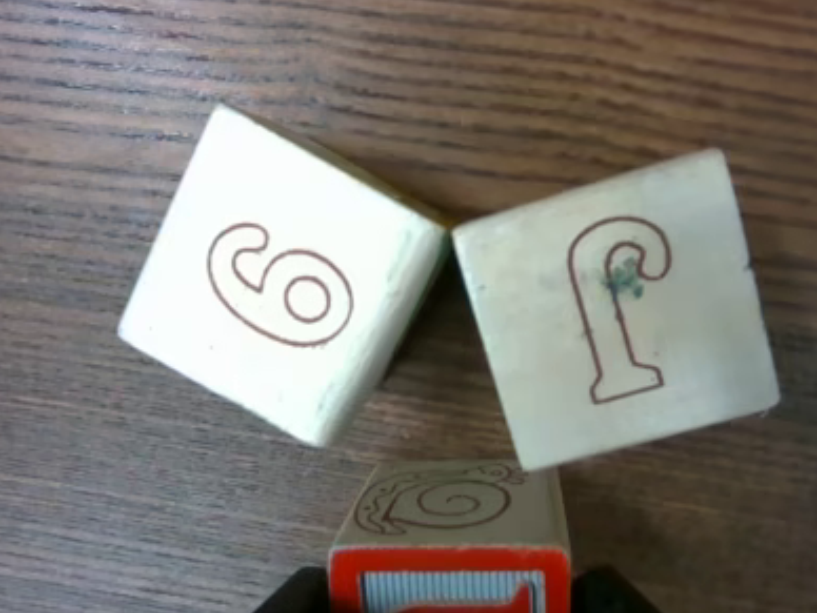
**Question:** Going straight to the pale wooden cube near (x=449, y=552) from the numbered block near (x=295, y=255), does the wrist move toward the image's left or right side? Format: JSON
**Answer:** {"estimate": "right"}

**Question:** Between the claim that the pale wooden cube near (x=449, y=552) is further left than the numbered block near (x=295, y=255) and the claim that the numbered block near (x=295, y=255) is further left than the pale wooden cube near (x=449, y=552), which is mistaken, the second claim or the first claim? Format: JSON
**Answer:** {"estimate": "the first claim"}

